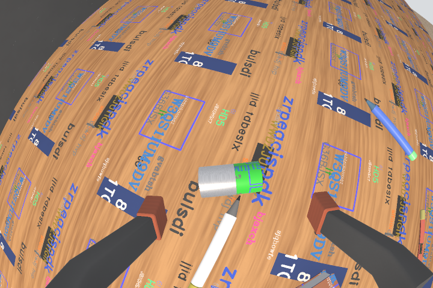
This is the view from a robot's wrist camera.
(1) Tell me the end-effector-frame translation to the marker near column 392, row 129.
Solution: right 20.4 cm / up 2.4 cm / forward 9.1 cm
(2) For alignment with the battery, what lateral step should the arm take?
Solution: left 0.3 cm
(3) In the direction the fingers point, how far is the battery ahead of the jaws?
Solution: approx. 4.7 cm
